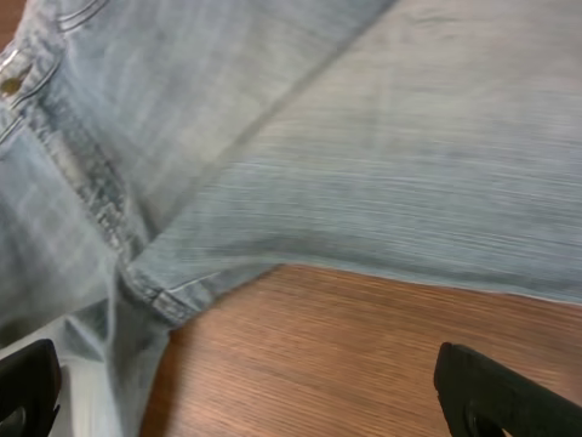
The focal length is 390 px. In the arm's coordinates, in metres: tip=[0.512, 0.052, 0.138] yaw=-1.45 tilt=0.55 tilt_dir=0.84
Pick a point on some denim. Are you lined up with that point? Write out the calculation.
Denim: at (199, 141)
Spot straight below the gripper: (349, 272)
Offset right in the image ≈ -0.102 m
Offset up in the image ≈ 0.082 m
Image right, in the arm's axes = (cos(yaw), sin(yaw)) = (cos(-1.45), sin(-1.45)) = (0.121, -0.993)
Image up, in the arm's axes = (-sin(yaw), cos(yaw)) = (0.993, 0.121)
Move = offset right × image right + offset up × image up = -0.102 × (0.121, -0.993) + 0.082 × (0.993, 0.121) = (0.069, 0.111) m
Target = tip + move = (0.512, 0.052) + (0.069, 0.111) = (0.581, 0.163) m
Length of the move = √(0.069² + 0.111²) = 0.131 m
Lined up (within 0.02 m)? 0.131 ≥ 0.02, so no
